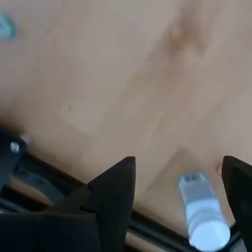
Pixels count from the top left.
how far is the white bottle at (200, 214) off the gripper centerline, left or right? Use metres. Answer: 0.03 m to the right or so.
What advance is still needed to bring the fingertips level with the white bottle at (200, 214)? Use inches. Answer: About 3 in, forward only.
